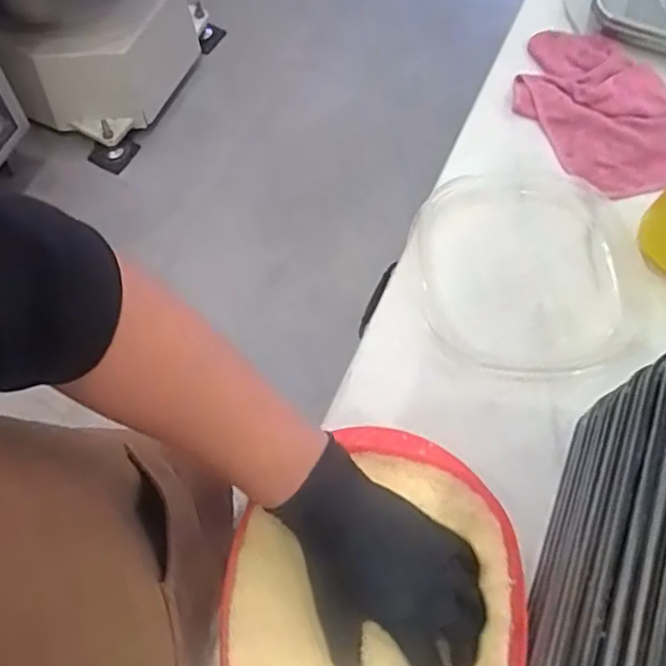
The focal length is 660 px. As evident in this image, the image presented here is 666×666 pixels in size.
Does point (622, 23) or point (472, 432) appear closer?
point (472, 432)

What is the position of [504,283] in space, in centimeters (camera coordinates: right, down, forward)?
(17.1, -5.1, 66.9)

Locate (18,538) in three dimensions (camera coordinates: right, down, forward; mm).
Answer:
(-132, 86, 276)

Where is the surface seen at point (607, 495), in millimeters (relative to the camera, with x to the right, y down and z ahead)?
(188, 110, 472)

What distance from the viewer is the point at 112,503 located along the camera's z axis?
441mm

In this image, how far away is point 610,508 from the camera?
0.462 metres

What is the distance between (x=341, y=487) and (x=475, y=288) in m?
0.289

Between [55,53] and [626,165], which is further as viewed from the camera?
[55,53]

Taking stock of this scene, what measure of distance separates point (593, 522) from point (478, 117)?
0.474 meters

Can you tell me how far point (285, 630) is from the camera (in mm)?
476

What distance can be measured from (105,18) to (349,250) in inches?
32.91

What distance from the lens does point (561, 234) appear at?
693 millimetres

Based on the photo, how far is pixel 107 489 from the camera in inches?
17.87

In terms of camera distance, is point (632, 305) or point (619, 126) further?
point (619, 126)

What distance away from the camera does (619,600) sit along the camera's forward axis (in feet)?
1.316

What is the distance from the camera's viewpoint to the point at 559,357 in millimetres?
652

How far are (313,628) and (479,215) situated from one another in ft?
1.410

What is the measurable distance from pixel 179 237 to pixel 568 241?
1570mm

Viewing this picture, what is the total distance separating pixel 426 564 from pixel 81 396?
0.250m

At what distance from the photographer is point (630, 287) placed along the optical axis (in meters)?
0.680

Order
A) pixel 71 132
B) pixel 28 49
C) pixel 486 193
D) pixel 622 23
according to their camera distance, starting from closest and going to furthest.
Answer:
1. pixel 486 193
2. pixel 622 23
3. pixel 28 49
4. pixel 71 132

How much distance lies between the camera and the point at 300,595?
0.487 metres

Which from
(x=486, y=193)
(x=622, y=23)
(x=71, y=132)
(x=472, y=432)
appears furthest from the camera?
(x=71, y=132)
